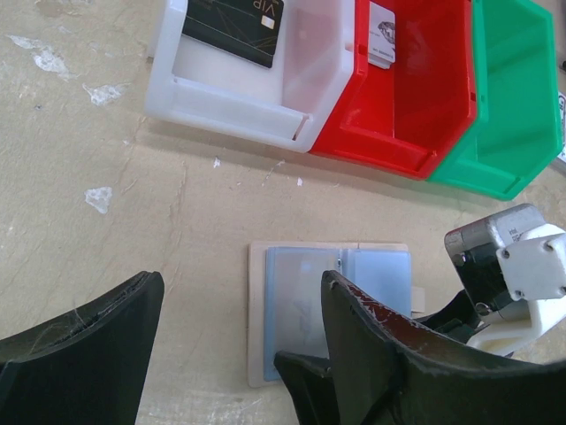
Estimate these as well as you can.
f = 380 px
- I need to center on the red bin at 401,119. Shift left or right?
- right
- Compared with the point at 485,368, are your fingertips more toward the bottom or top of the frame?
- top
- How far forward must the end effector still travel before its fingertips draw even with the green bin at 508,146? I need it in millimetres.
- ~226 millimetres
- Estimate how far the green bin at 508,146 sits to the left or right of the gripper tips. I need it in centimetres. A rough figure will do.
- 26 centimetres right
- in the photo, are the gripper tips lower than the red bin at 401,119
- yes
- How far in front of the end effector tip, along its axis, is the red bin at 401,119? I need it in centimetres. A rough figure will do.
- ~22 centimetres
